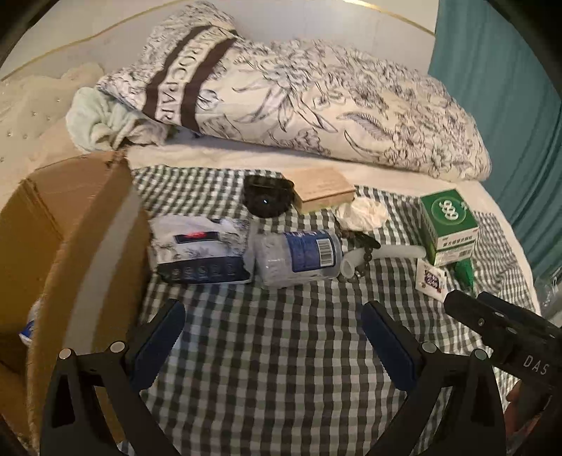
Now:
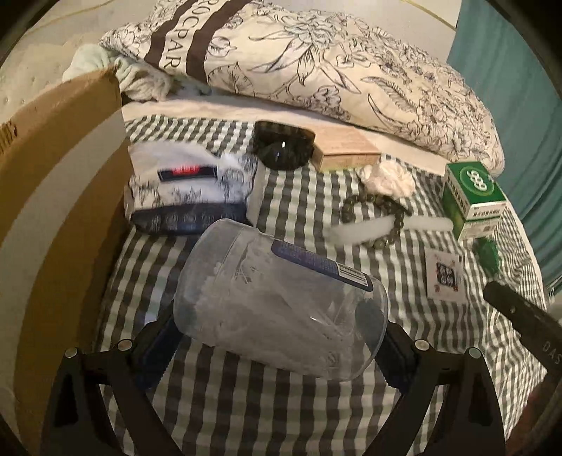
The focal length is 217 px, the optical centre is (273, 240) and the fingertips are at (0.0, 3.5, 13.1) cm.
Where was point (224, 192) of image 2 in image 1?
[225, 249]
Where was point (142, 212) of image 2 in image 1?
[163, 265]
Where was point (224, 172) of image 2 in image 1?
[224, 235]
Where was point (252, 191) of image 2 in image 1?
[247, 248]
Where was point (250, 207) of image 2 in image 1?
[246, 260]
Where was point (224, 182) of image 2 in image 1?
[225, 242]
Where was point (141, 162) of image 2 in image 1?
[160, 229]
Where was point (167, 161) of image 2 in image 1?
[180, 229]
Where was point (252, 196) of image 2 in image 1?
[247, 253]
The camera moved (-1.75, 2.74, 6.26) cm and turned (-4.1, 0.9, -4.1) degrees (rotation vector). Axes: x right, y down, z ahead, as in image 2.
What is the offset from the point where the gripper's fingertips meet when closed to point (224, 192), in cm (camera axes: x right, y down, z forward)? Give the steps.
In image 1: (225, 249)
Lens distortion: small
With the camera's turn undone = (225, 249) rotated by (4.1, -0.9, 4.1) degrees = (221, 230)
Parallax in y = 230 - 192 = 38 px
Pixels from centre = 230 - 240 = -10 px
Depth = (focal length · move down - pixels from centre · move ahead) / parallax = (217 · 2.74 - (-10) · 6.26) / 38 = (594.58 - (-62.6)) / 38 = 657.18 / 38 = 17.3 cm
Right of the camera ≈ -4.1 cm
Down from the camera ≈ -4.0 cm
Offset = (right, down, depth) - fingertips = (-4.1, -4.0, 17.3) - (0.0, 3.5, 13.1) = (-4.1, -7.5, 4.2) cm
Would the fingertips close on that exact spot? no
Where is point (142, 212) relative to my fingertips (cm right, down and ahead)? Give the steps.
In image 1: (163, 265)
Lens distortion: too large to triangulate
Estimated depth ≈ 16.1 cm
Right of the camera ≈ -11.3 cm
Down from the camera ≈ -2.4 cm
Offset = (right, down, depth) - fingertips = (-11.3, -2.4, 16.1) - (0.0, 3.5, 13.1) = (-11.3, -5.9, 3.0) cm
Would the fingertips close on that exact spot? no
